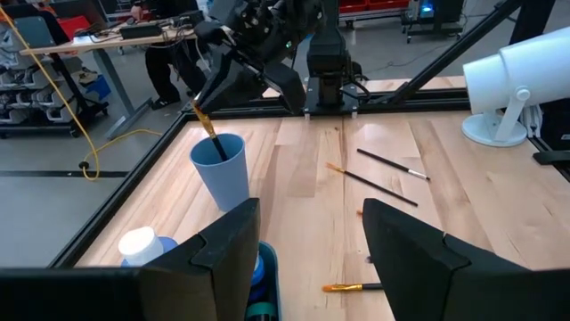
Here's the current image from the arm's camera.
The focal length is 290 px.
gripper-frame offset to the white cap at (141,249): left 4.8 inches, then down 3.2 inches, then forward 3.4 inches
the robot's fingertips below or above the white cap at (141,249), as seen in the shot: above
